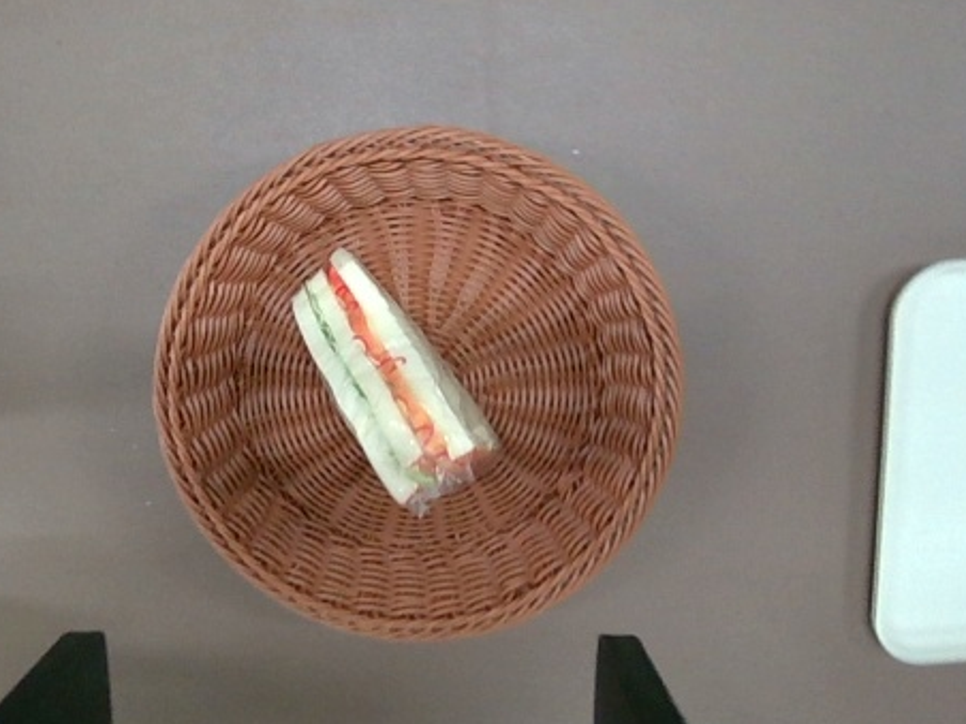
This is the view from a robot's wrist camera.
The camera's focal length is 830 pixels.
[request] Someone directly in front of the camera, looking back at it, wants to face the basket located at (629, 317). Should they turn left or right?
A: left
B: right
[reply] A: left
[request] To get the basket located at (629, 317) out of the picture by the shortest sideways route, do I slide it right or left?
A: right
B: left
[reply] A: right
